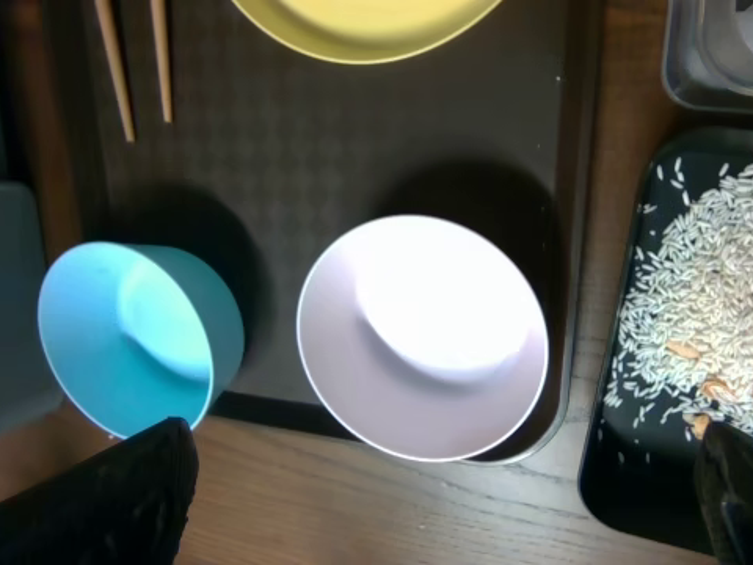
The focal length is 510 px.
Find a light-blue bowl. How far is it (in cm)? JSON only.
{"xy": [140, 339], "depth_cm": 33.6}
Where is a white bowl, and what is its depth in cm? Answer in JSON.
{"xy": [419, 339], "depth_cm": 27.8}
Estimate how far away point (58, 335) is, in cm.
30.2
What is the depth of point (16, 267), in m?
0.329
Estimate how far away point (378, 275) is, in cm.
27.0
